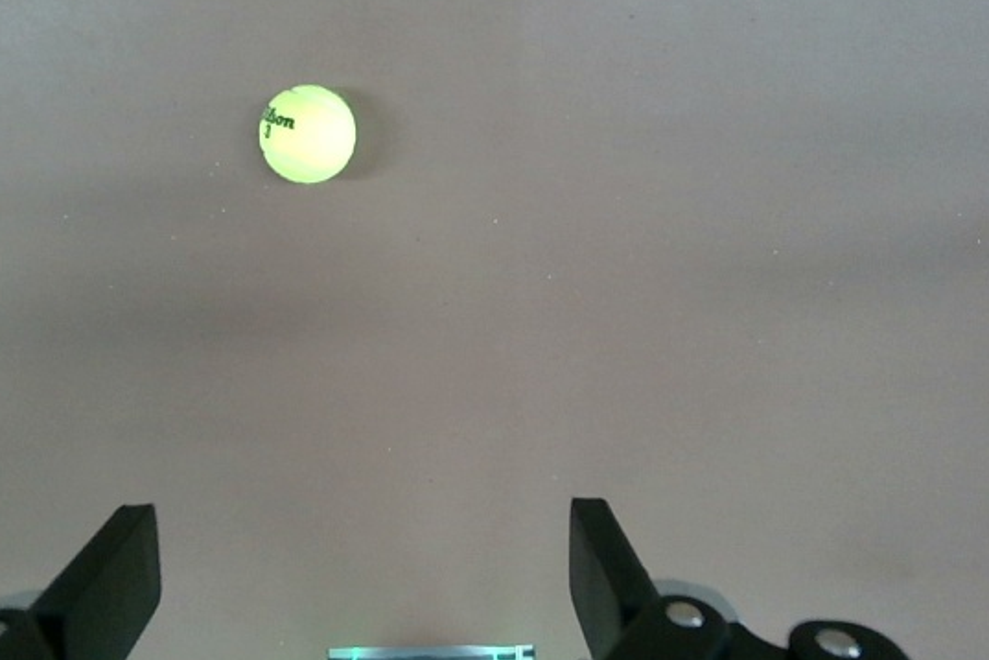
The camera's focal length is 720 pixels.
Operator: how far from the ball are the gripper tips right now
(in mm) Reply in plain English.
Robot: The ball lies roughly 351 mm from the fingertips.
